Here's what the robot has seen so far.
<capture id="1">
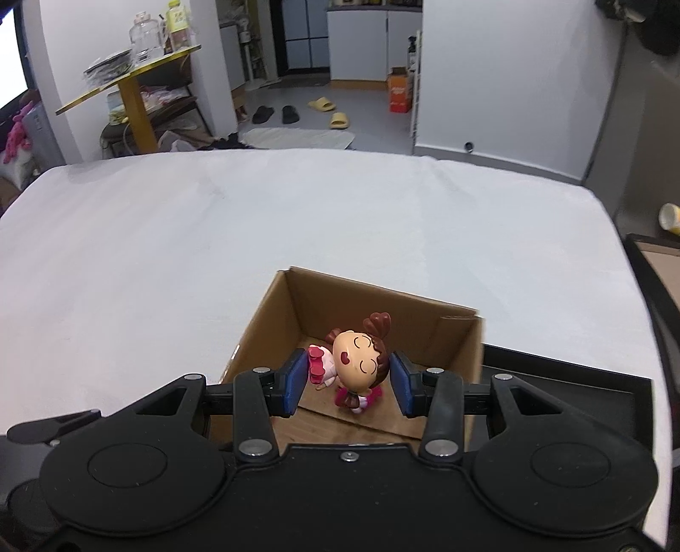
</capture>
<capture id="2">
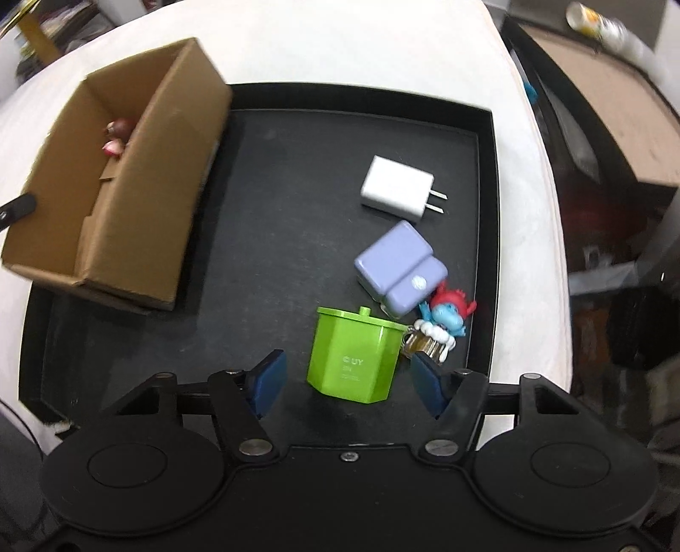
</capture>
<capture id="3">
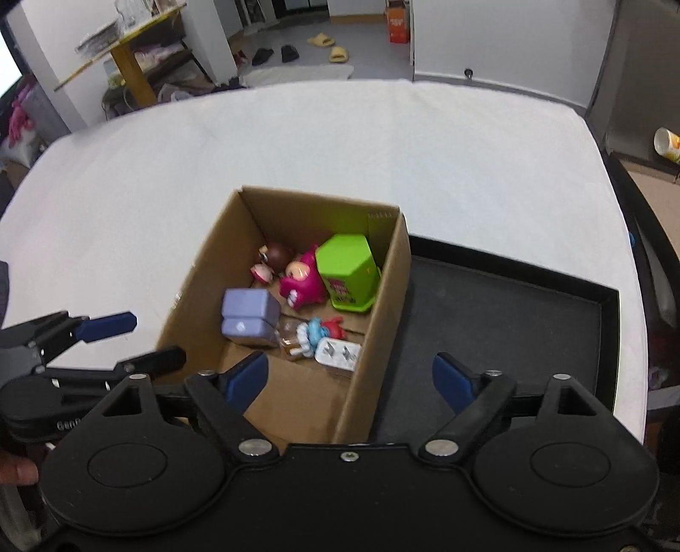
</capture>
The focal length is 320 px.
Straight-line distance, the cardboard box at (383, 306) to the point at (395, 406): 0.109 m.
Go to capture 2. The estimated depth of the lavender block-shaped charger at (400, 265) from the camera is 0.188 m.
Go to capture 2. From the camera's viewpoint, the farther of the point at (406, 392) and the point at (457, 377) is the point at (406, 392).
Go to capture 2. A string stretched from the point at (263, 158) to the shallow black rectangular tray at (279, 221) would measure 0.066 m.
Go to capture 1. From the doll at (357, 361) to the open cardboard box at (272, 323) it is 0.122 m.
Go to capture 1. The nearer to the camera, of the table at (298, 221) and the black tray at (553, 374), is the black tray.
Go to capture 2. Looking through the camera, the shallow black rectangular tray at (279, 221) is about 0.241 m away.
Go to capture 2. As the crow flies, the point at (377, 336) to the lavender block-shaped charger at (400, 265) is 0.045 m.
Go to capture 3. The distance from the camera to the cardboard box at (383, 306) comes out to 0.213 m.
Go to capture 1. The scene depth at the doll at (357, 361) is 0.130 m.
